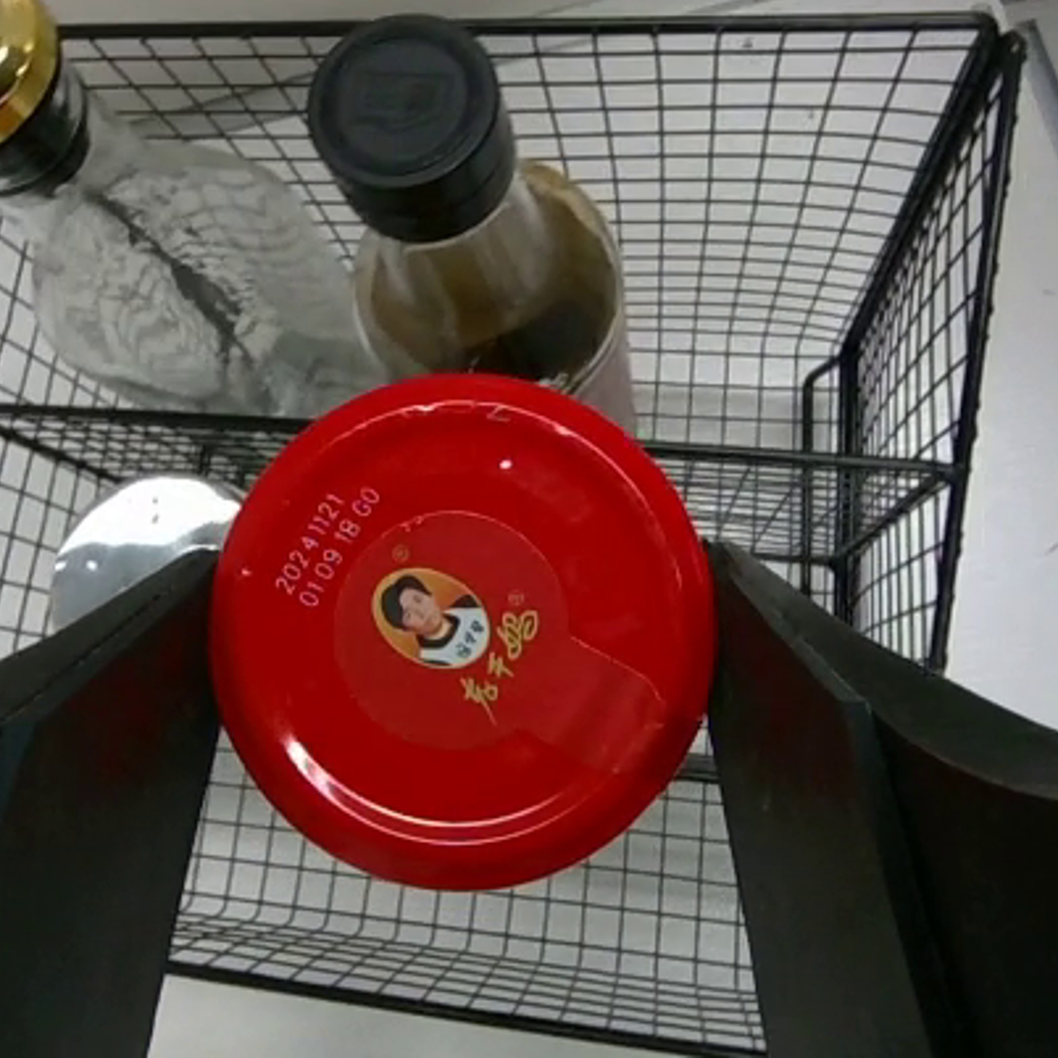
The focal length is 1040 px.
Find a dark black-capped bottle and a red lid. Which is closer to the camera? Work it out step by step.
Dark black-capped bottle: at (488, 261), depth ≈ 20.3 cm
Red lid: at (464, 609), depth ≈ 12.6 cm
Comparison: 12.6 < 20.3
Answer: red lid
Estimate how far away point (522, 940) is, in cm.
39.1
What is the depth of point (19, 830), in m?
0.080
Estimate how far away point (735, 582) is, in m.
0.124
